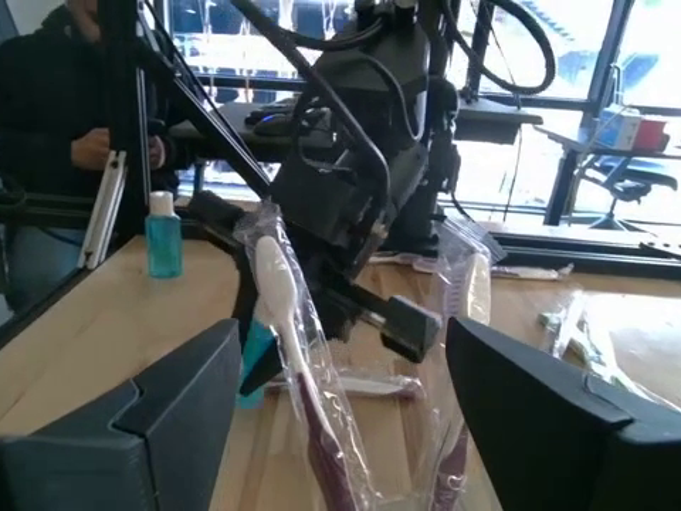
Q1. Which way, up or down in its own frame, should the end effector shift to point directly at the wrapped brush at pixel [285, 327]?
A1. down

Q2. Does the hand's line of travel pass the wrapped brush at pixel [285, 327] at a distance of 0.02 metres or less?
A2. no

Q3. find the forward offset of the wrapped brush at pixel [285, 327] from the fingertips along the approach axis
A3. around 6.0 centimetres

